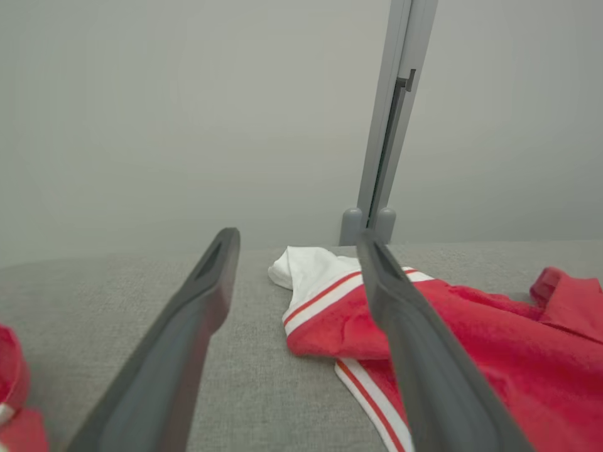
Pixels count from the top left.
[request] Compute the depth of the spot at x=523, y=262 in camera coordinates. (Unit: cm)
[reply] 30.9 centimetres
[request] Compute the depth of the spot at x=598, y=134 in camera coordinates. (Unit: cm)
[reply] 55.3 centimetres
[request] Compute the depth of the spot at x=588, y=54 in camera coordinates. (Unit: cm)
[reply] 47.0 centimetres
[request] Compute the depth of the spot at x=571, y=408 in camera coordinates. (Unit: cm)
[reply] 16.8 centimetres
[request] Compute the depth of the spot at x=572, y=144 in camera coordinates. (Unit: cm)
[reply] 56.2 centimetres
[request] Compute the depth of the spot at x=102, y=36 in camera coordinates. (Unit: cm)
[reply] 42.4 centimetres
